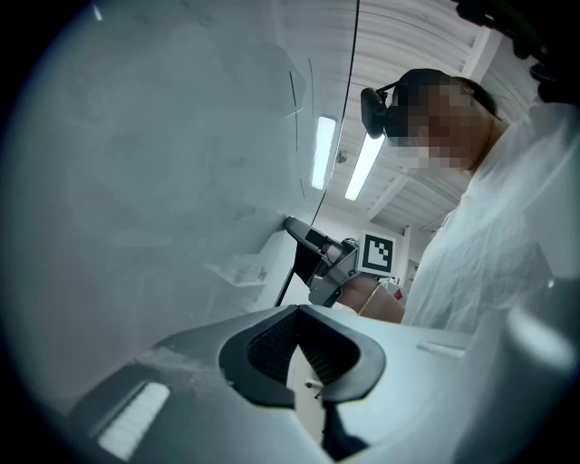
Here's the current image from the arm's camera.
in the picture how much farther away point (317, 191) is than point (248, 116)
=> 43.2 cm.
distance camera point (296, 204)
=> 29.7 cm.
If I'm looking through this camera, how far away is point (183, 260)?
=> 7.6 cm.
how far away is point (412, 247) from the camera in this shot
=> 219.7 cm.
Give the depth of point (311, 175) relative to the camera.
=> 32.6 cm.
